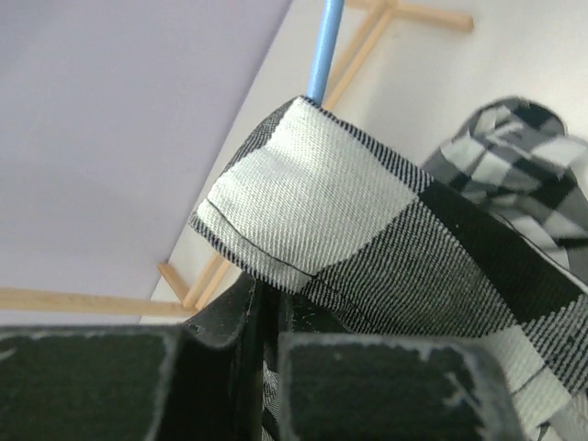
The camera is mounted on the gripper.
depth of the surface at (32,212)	51.5 centimeters
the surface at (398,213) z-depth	7.5 centimeters
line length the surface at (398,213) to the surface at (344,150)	1.7 centimeters
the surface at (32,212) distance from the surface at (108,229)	11.7 centimeters
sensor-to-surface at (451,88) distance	48.1 centimeters
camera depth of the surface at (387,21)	55.9 centimeters
